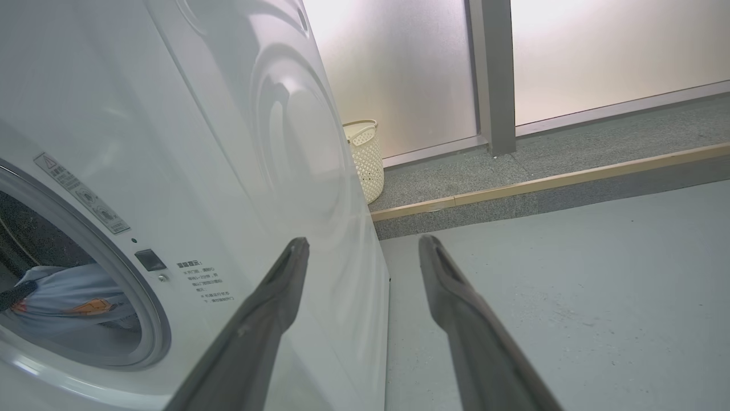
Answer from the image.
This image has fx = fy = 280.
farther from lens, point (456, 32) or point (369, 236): point (456, 32)
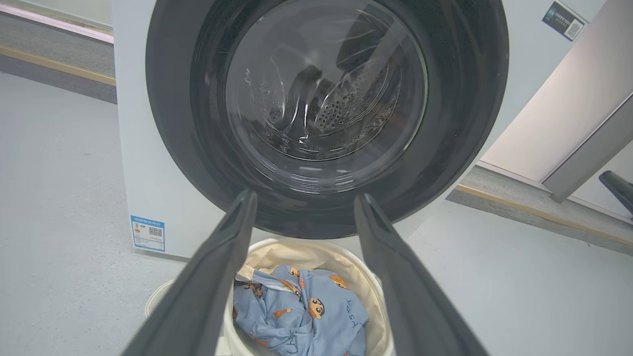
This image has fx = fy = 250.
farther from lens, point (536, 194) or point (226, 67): point (536, 194)
